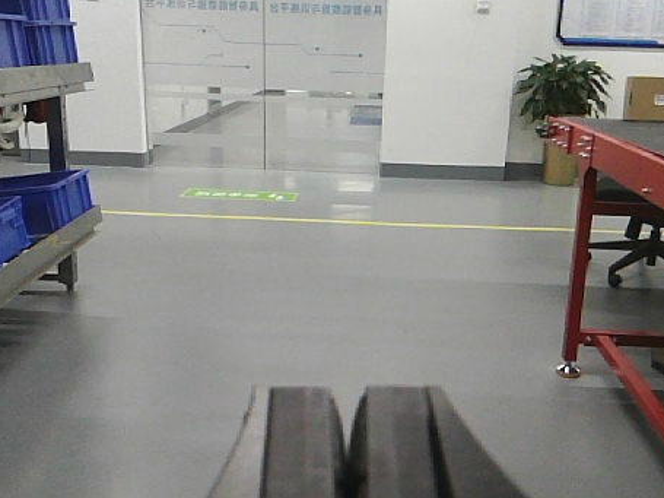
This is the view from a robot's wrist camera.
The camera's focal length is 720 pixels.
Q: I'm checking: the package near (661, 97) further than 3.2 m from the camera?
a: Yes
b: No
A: b: No
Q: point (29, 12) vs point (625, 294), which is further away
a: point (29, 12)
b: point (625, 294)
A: b: point (625, 294)
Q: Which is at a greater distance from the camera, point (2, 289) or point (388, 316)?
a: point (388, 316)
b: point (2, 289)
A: a: point (388, 316)
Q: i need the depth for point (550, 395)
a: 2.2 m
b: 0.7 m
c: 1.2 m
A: a: 2.2 m
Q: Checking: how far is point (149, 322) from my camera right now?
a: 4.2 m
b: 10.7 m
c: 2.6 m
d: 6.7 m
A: c: 2.6 m
